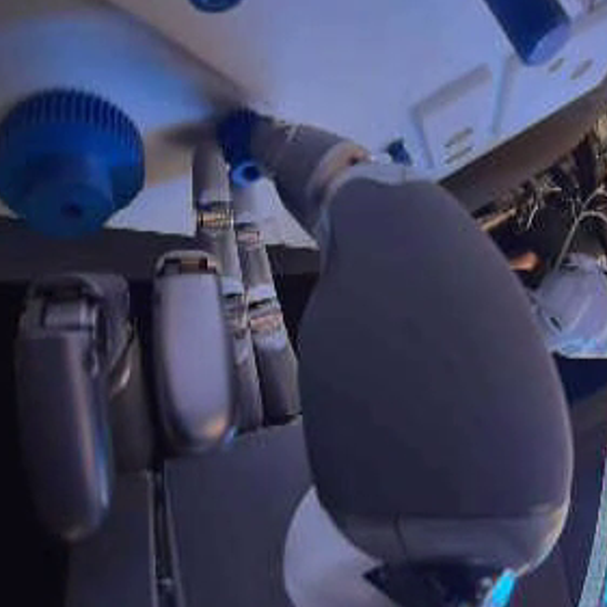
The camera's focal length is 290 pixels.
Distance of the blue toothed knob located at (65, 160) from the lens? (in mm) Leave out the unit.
76
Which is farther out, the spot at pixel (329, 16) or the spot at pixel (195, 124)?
spot at pixel (195, 124)
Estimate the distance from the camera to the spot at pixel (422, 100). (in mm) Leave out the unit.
142
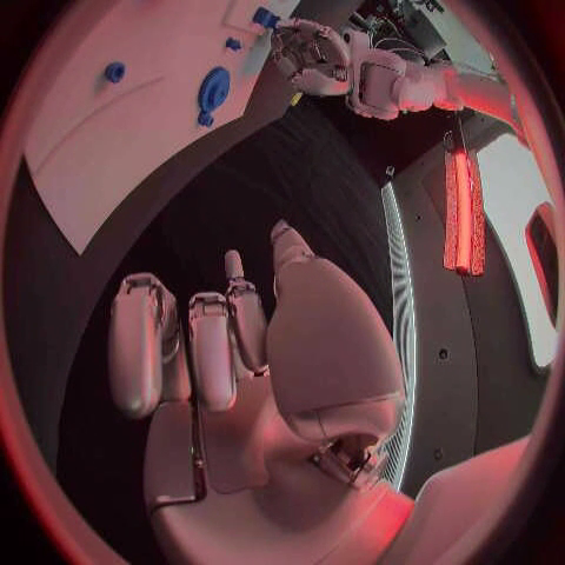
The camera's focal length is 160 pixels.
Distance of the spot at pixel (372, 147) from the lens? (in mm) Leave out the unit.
2053
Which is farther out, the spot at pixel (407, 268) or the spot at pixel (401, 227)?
spot at pixel (401, 227)
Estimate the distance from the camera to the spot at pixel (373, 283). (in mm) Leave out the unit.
1171
